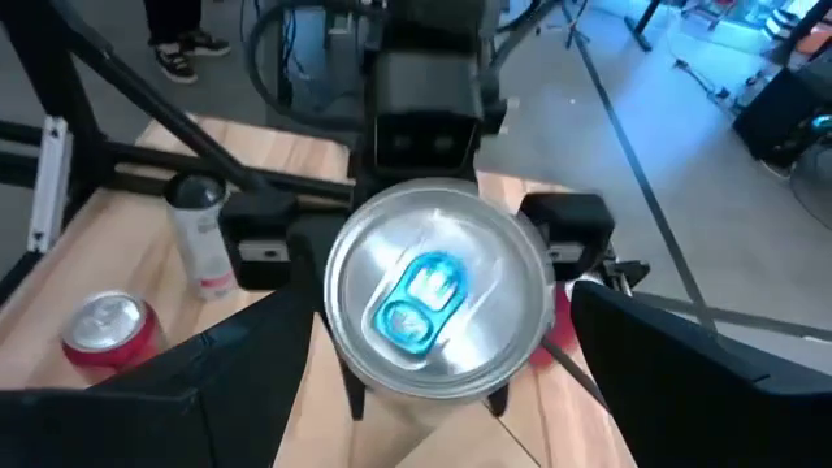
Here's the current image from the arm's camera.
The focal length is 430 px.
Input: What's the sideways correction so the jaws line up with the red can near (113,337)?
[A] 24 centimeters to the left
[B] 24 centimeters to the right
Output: [A] 24 centimeters to the left
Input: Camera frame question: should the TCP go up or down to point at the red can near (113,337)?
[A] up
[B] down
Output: [B] down
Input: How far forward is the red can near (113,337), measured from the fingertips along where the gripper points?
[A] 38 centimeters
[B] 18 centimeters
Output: [B] 18 centimeters
